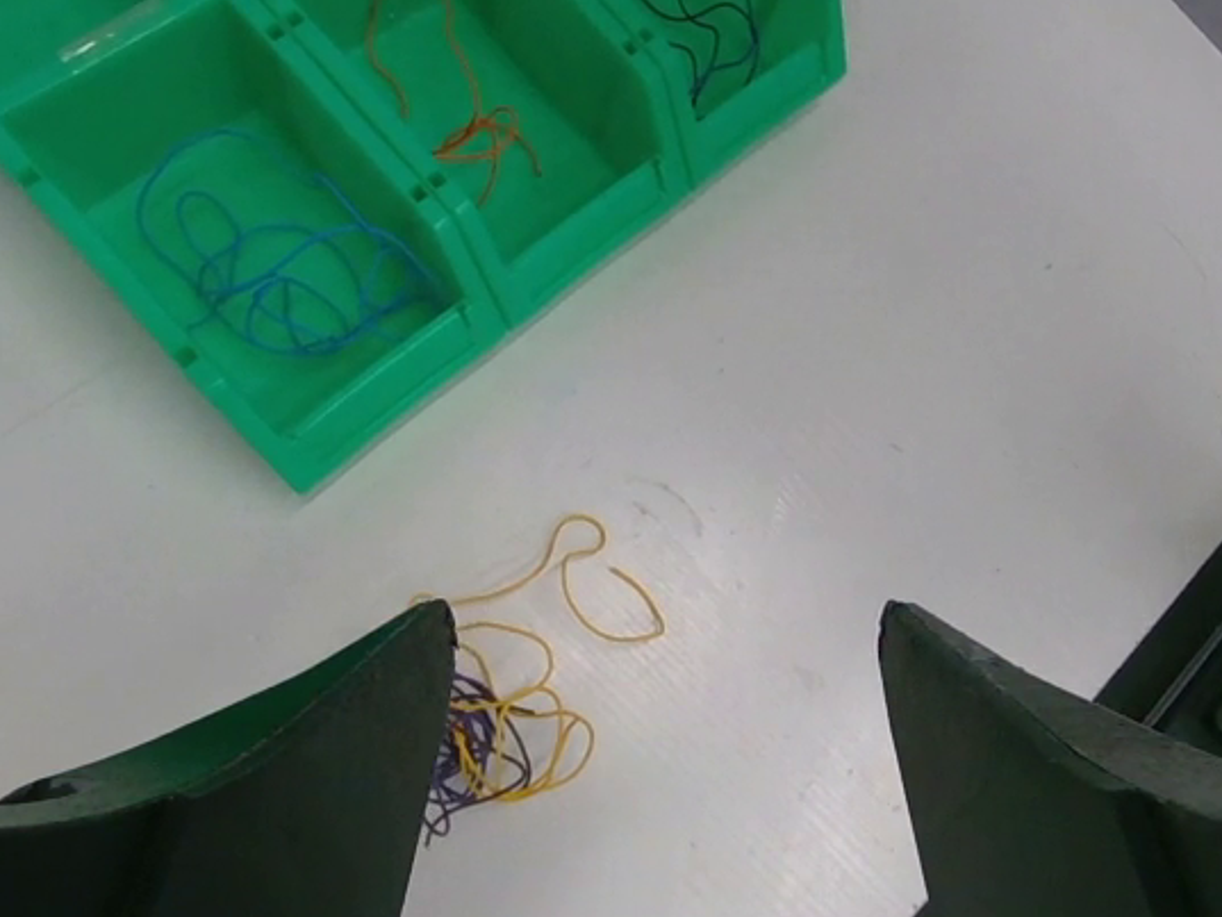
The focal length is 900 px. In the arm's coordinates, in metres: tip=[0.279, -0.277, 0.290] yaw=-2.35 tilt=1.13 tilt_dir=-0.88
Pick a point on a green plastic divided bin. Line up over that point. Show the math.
Green plastic divided bin: pixel (130, 85)
Where the gripper would land: (549, 692)
Error right in the image: about -0.187 m
Error up in the image: about 0.243 m
Image right, in the arm's axes = (cos(yaw), sin(yaw)) = (cos(-2.35), sin(-2.35)) = (-0.703, -0.711)
Image up, in the arm's axes = (-sin(yaw), cos(yaw)) = (0.711, -0.703)
Move = error right * image right + error up * image up = -0.187 * (-0.703, -0.711) + 0.243 * (0.711, -0.703) = (0.304, -0.038) m
Target = tip + move = (0.279, -0.277) + (0.304, -0.038) = (0.583, -0.315) m
Distance to move = sqrt(0.304^2 + (-0.038)^2) = 0.306 m
Lined up before the move (within 0.02 m)? 0.306 >= 0.02, so no
